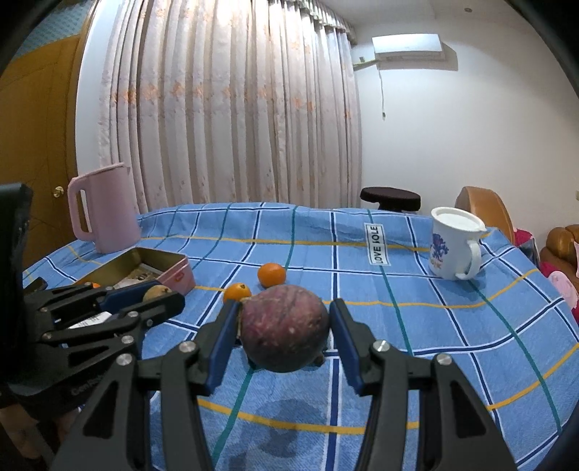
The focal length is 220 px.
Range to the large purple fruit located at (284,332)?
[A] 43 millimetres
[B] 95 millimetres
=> B
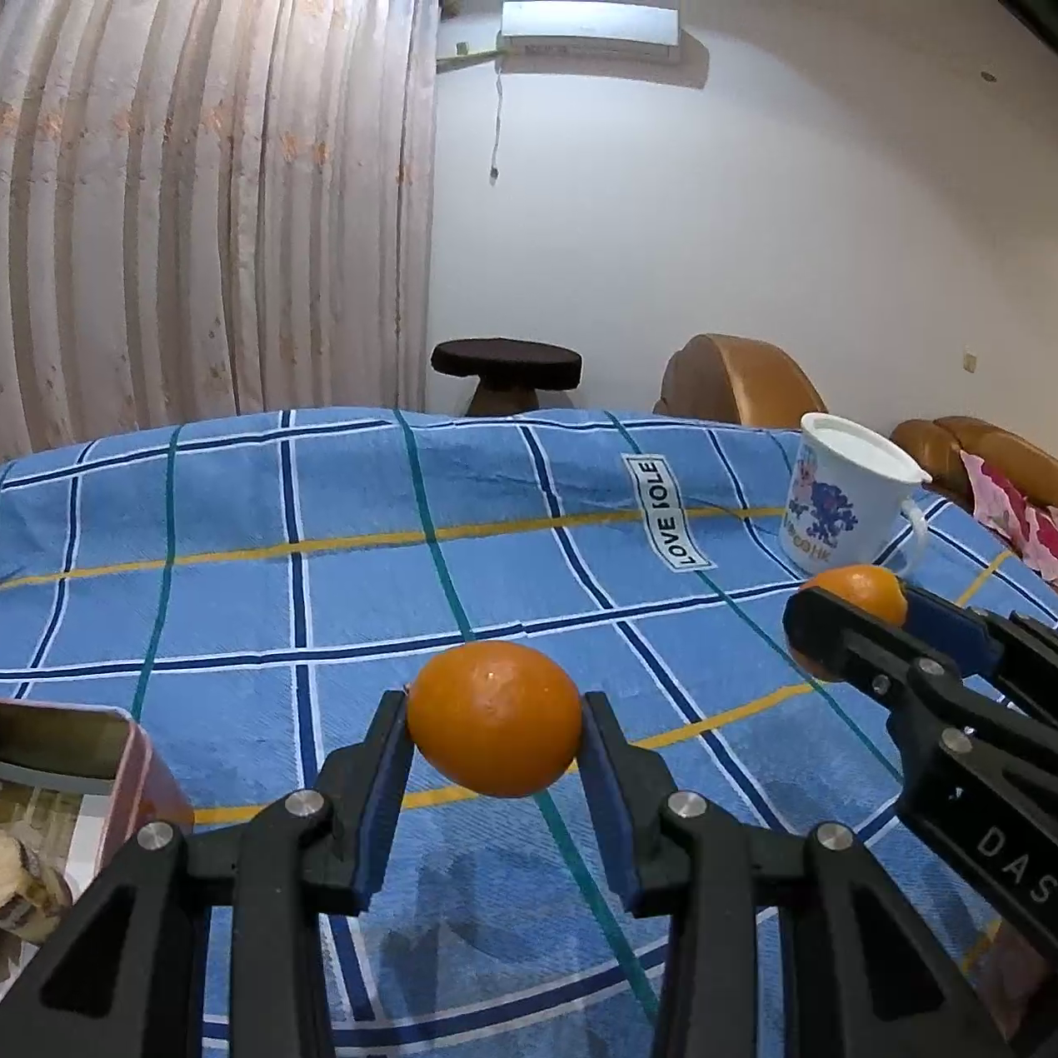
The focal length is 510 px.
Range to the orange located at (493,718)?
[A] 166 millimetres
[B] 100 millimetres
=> B
